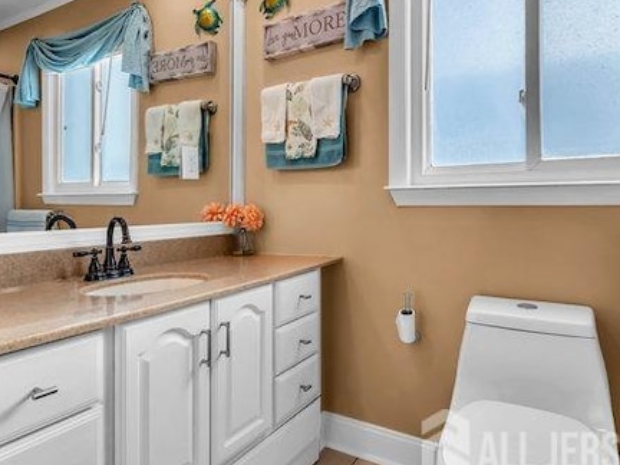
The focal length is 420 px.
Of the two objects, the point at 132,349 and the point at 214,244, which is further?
the point at 214,244

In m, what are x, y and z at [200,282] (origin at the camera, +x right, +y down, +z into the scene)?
(-0.39, 0.17, 1.51)

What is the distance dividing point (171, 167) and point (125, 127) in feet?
0.85

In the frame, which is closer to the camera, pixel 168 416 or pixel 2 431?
pixel 2 431

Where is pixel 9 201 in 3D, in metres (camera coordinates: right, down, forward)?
(-0.90, -0.10, 1.26)

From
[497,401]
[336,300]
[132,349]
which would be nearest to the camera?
[132,349]

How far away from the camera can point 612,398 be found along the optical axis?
1.45 m

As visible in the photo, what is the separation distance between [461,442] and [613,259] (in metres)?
0.80

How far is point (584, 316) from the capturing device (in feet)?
4.39

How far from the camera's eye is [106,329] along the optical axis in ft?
3.29

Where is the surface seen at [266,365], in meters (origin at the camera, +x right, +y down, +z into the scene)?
(-0.15, 0.46, 1.51)

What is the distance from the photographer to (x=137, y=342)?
105 centimetres

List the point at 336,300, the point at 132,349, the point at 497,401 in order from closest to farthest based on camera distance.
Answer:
the point at 132,349
the point at 497,401
the point at 336,300

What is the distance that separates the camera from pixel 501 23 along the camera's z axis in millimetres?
1578

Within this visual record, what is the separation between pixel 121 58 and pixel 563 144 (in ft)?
5.58

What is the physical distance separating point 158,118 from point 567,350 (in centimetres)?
172

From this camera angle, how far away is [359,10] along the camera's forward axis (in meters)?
1.65

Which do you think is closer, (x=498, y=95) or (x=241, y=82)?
(x=498, y=95)

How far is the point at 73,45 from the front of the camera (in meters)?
1.42

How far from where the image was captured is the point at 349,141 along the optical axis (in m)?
1.83

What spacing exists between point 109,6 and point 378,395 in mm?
1888

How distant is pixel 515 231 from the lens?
153cm

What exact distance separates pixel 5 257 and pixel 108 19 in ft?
3.02
